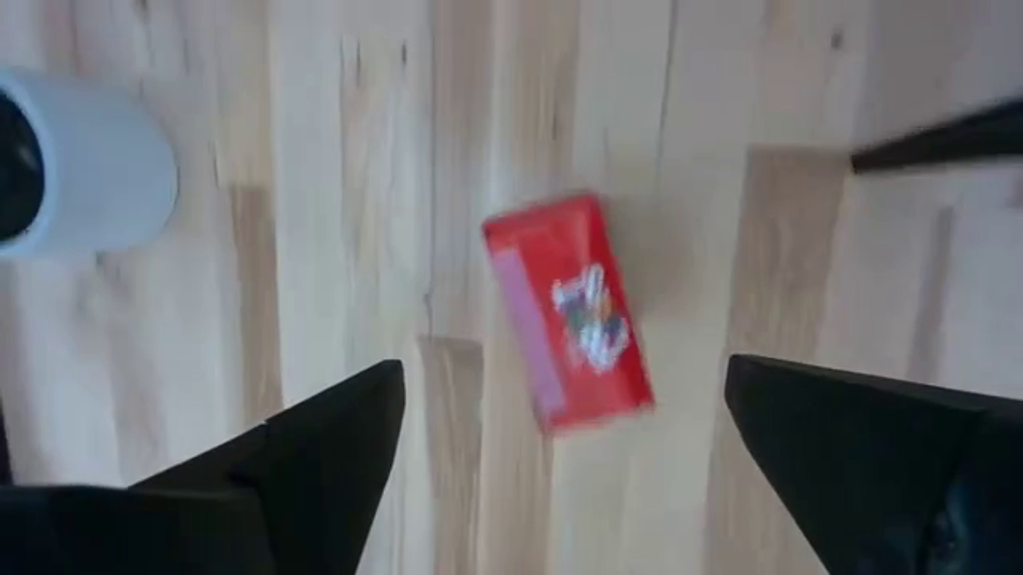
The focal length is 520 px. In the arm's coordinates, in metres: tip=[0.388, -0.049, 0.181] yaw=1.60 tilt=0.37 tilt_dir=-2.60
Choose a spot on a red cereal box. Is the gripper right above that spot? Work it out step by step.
Red cereal box: at (569, 312)
Going straight down, the gripper lands at: (584, 340)
Error right in the image ≈ -0.005 m
Error up in the image ≈ 0.009 m
Image right, in the arm's axes = (cos(yaw), sin(yaw)) = (cos(1.60), sin(1.60)) = (-0.029, 1.000)
Image up, in the arm's axes = (-sin(yaw), cos(yaw)) = (-1.000, -0.029)
Move = error right * image right + error up * image up = -0.005 * (-0.029, 1.000) + 0.009 * (-1.000, -0.029) = (-0.009, -0.005) m
New position = tip + move = (0.388, -0.049) + (-0.009, -0.005) = (0.379, -0.054) m
Length of the move = sqrt((-0.009)^2 + (-0.005)^2) = 0.010 m
Lined up (within 0.02 m)? 0.010 < 0.02, so yes
